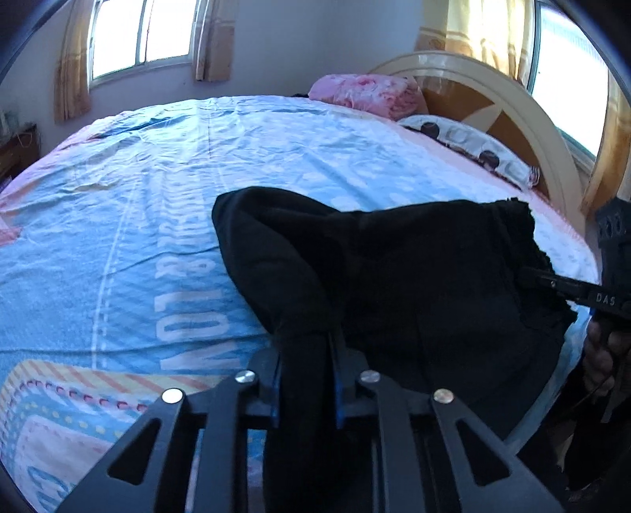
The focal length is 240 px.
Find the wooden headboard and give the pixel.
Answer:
(492, 103)

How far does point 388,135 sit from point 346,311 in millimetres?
689

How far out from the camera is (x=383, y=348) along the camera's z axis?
0.121 meters

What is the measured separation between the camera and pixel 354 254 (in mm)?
132

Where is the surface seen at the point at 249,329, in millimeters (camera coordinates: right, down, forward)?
(-36, 37, 139)

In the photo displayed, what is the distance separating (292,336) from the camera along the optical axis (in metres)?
0.093

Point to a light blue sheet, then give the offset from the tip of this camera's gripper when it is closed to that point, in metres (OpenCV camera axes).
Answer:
(138, 205), offset (-0.188, -0.104, 0.080)

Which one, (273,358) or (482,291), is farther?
(482,291)

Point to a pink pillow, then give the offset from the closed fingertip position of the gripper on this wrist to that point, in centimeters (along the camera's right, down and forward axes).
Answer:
(366, 94), offset (29.5, -91.9, 83.2)

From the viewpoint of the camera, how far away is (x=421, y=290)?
0.133m

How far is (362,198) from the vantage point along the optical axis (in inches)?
10.56

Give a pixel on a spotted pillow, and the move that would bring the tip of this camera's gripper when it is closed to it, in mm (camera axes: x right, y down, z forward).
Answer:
[473, 145], offset (618, -495, 526)

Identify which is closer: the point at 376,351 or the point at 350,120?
the point at 376,351

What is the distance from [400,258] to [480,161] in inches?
34.03

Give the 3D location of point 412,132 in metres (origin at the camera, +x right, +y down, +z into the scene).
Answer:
(0.414, -0.541, 0.780)

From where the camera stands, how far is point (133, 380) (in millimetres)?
98

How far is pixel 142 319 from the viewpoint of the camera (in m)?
0.125

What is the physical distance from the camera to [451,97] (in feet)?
2.969

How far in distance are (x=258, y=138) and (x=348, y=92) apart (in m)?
0.967

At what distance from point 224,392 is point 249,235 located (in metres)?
0.077

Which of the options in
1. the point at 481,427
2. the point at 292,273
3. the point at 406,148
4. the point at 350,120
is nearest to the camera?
the point at 481,427
